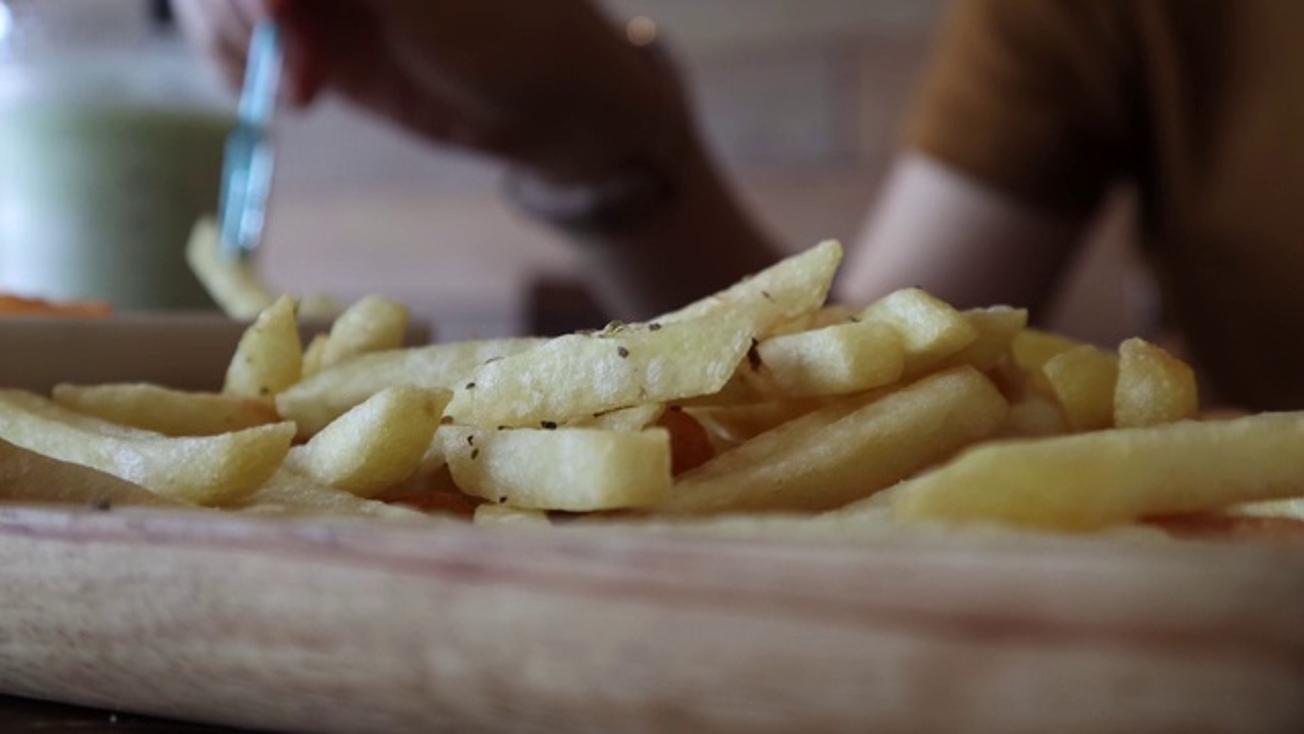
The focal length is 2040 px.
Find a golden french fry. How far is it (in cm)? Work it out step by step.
Pixel: (846, 449)
Edge pixels: (659, 510), (1001, 396)
Span in pixels = √((1001 - 659)² + (510 - 396)²) = 360 px
Actual span ≈ 6.3 cm
Depth = focal length · actual span / span in pixels = 2040 · 6.3 / 360 = 35.7 cm
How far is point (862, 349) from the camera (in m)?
0.359
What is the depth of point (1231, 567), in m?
0.289
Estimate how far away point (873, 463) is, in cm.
35.5
